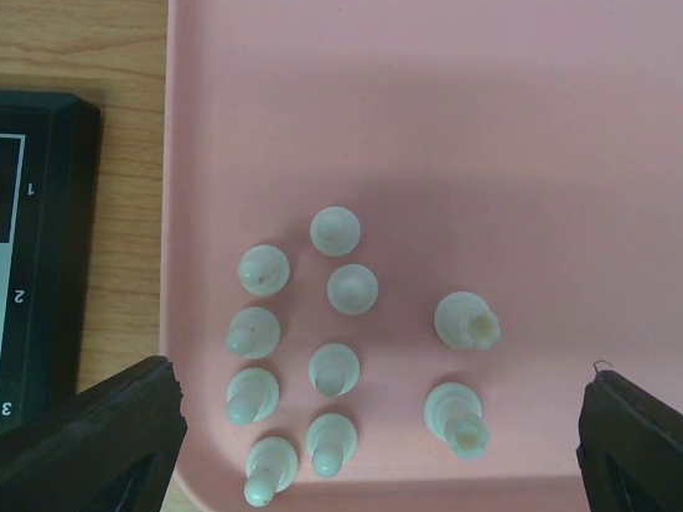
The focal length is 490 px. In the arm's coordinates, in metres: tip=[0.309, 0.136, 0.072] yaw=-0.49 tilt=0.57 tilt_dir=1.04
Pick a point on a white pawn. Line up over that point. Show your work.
White pawn: pixel (332, 439)
Spot straight below the gripper: (380, 352)
Offset right in the image: about -0.014 m
Offset up in the image: about -0.025 m
Image right, in the arm's axes = (cos(yaw), sin(yaw)) = (cos(-0.49), sin(-0.49)) = (0.882, -0.471)
Image up, in the arm's axes = (-sin(yaw), cos(yaw)) = (0.471, 0.882)
Move = offset right * image right + offset up * image up = -0.014 * (0.882, -0.471) + (-0.025) * (0.471, 0.882) = (-0.024, -0.015) m
New position = tip + move = (0.309, 0.136) + (-0.024, -0.015) = (0.285, 0.121) m
Distance to move = sqrt((-0.024)^2 + (-0.015)^2) = 0.028 m
Lined up to begin with (within 0.02 m)? 0.028 >= 0.02, so no
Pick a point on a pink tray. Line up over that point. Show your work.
Pink tray: pixel (536, 104)
Spot straight below the gripper: (380, 352)
Offset right in the image: about 0.052 m
Offset up in the image: about 0.081 m
Image right, in the arm's axes = (cos(yaw), sin(yaw)) = (cos(-0.49), sin(-0.49)) = (0.882, -0.471)
Image up, in the arm's axes = (-sin(yaw), cos(yaw)) = (0.471, 0.882)
Move = offset right * image right + offset up * image up = 0.052 * (0.882, -0.471) + 0.081 * (0.471, 0.882) = (0.084, 0.047) m
New position = tip + move = (0.309, 0.136) + (0.084, 0.047) = (0.393, 0.183) m
Distance to move = sqrt(0.084^2 + 0.047^2) = 0.096 m
Lined up to begin with (within 0.02 m)? 0.096 >= 0.02, so no
